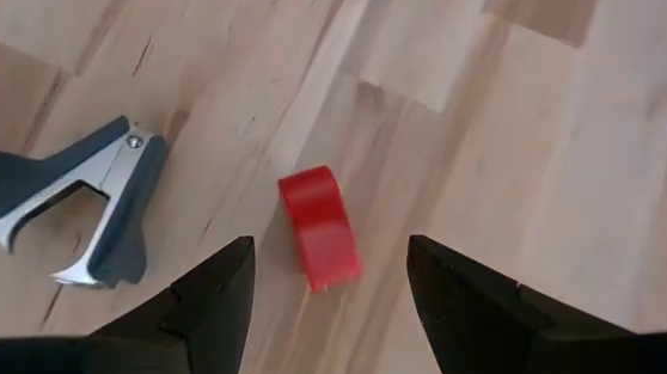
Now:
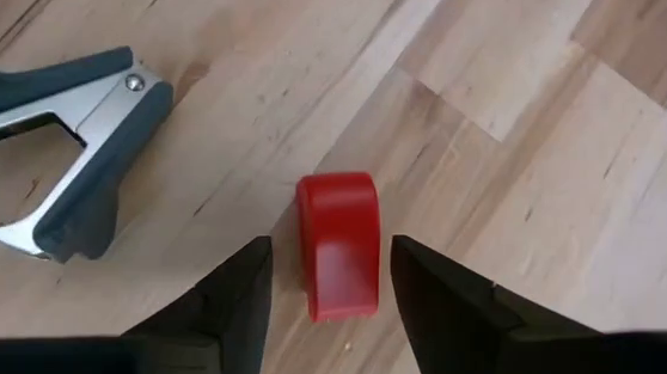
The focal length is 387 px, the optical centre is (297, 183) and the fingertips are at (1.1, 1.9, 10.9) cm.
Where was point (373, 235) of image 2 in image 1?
[342, 214]
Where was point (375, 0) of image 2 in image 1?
[311, 23]
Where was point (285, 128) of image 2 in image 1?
[260, 146]
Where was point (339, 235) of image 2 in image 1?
[315, 221]
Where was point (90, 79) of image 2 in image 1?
[101, 147]
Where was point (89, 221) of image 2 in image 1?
[124, 254]
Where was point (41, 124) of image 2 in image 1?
[74, 190]
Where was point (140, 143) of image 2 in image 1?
[150, 186]
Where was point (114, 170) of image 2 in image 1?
[135, 211]
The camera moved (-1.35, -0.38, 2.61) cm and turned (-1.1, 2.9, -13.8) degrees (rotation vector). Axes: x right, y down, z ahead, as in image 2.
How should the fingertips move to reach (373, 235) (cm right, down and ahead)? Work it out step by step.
Same point in image 1: (342, 214)
Lens distortion: small
With the camera's turn undone = (342, 214) rotated by (1.1, -2.9, 13.8) degrees = (315, 214)
Parallax in x = 315 - 373 = -58 px
Pixels from centre = 315 - 297 = 18 px
Depth = (focal length · move right - pixels from centre · move ahead) / parallax = (387 · (-1.35) - 18 · 2.61) / (-58) = (-522.45 - 46.98) / (-58) = -569.43 / (-58) = 9.8 cm
Right of the camera = (x - centre x) · depth / focal length = (373 - 297) · 9.8 / 387 = 1.9 cm
Down from the camera = (y - centre y) · depth / focal length = (235 - 183) · 9.8 / 387 = 1.3 cm
From the fingertips = (right, down, depth) - fingertips = (1.9, 1.3, 9.8) - (1.1, 1.9, 10.9) = (0.8, -0.6, -1.1) cm
Between the fingers? yes
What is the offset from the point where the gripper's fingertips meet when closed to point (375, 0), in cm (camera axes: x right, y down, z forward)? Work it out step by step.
Same point in image 1: (311, 23)
Lens distortion: small
With the camera's turn undone = (311, 23) rotated by (1.1, -2.9, 13.8) degrees = (330, 20)
Parallax in x = 330 - 375 = -45 px
Pixels from centre = 330 - 297 = 33 px
Depth = (focal length · move right - pixels from centre · move ahead) / parallax = (387 · (-1.35) - 33 · 2.61) / (-45) = (-522.45 - 86.13) / (-45) = -608.58 / (-45) = 13.5 cm
Right of the camera = (x - centre x) · depth / focal length = (375 - 297) · 13.5 / 387 = 2.7 cm
Down from the camera = (y - centre y) · depth / focal length = (0 - 183) · 13.5 / 387 = -6.4 cm
From the fingertips = (right, down, depth) - fingertips = (2.7, -6.4, 13.5) - (1.1, 1.9, 10.9) = (1.6, -8.3, 2.6) cm
Between the fingers? no
